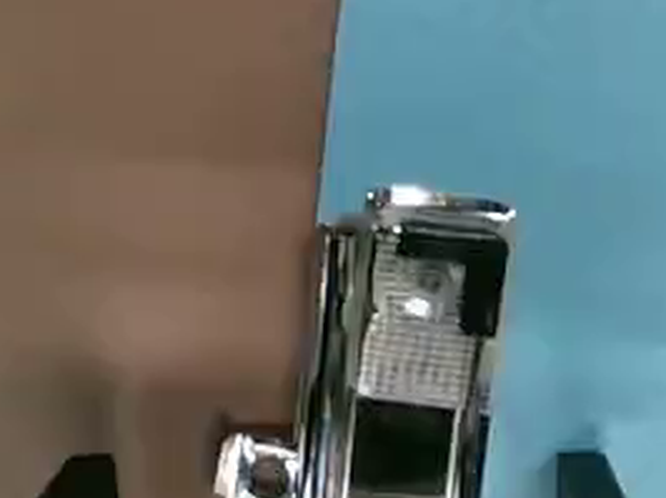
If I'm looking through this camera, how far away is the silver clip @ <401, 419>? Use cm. 14.4 cm
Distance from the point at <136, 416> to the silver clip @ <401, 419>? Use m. 0.043 m
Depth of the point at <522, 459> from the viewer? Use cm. 15.3 cm
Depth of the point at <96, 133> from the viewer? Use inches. 5.8 in
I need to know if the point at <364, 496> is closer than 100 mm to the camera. no
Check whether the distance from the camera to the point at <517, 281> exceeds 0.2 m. no
